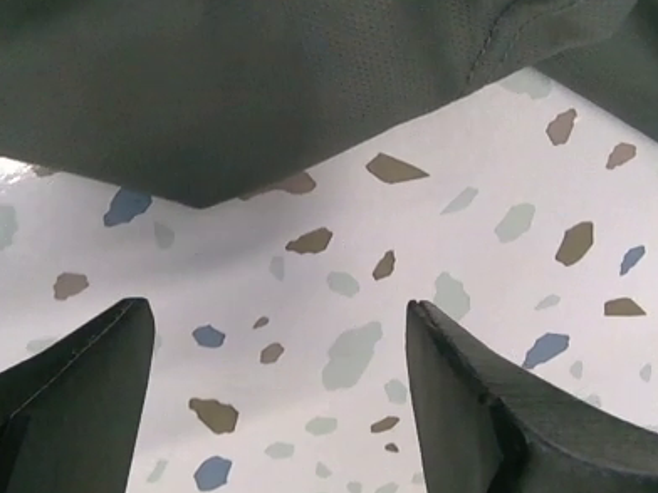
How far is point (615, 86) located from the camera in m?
0.180

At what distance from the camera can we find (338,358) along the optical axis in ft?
0.689

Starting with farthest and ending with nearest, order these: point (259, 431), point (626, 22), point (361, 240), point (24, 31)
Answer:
point (259, 431)
point (361, 240)
point (626, 22)
point (24, 31)

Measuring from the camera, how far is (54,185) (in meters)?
0.160

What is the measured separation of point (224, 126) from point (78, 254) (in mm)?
52

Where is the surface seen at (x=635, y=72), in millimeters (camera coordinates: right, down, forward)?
(82, -47, 174)

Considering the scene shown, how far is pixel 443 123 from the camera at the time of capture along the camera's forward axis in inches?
6.99

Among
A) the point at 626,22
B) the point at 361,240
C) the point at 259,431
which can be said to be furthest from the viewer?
the point at 259,431

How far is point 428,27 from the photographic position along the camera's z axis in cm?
14.5

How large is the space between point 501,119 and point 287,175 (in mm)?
62

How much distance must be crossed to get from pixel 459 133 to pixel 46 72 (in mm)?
107

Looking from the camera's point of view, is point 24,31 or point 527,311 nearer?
point 24,31

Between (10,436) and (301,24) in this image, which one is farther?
(301,24)

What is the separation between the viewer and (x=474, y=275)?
0.206 metres

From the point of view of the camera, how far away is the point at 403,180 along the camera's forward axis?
18.3cm

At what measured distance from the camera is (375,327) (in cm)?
20.8

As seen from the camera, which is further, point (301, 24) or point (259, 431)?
point (259, 431)

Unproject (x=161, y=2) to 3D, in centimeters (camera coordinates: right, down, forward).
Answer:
(-3.8, -5.5, 14.4)

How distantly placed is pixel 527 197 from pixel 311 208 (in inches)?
2.61

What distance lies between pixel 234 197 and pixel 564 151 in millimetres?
97

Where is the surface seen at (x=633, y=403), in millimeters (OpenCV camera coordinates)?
(117, 60, 257)

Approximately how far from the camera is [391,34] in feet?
0.484
